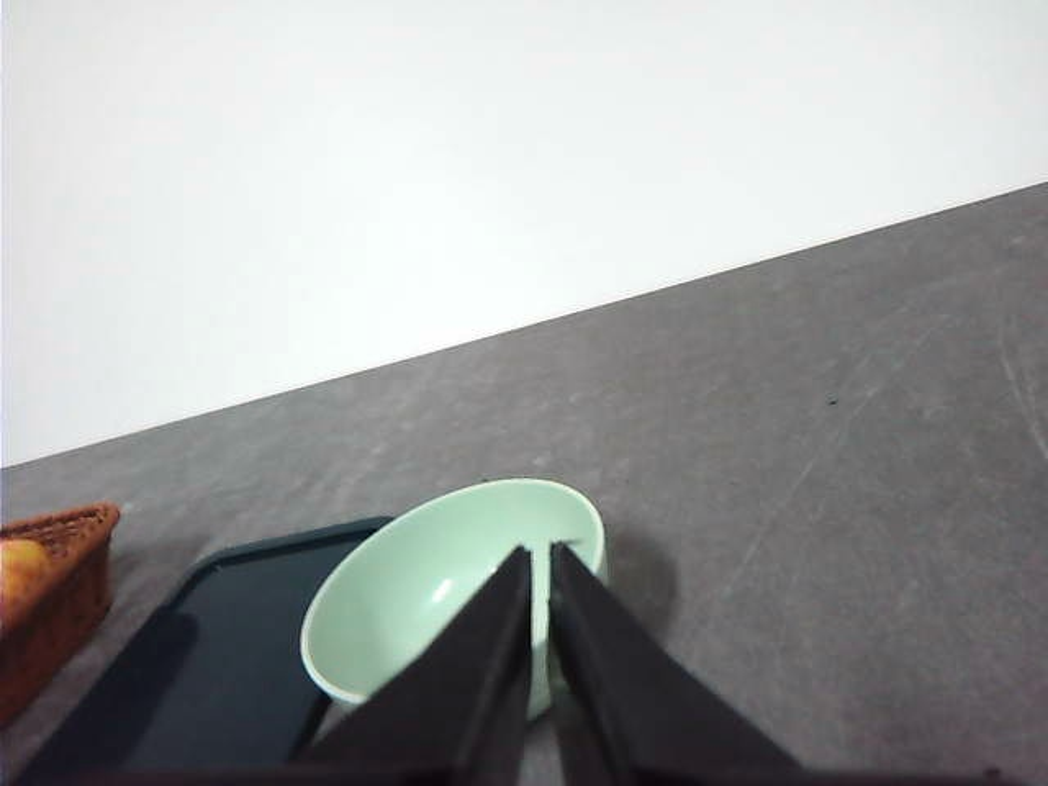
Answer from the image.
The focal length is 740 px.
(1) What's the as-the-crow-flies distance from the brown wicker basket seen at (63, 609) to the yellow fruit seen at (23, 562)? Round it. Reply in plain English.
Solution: 0.04 m
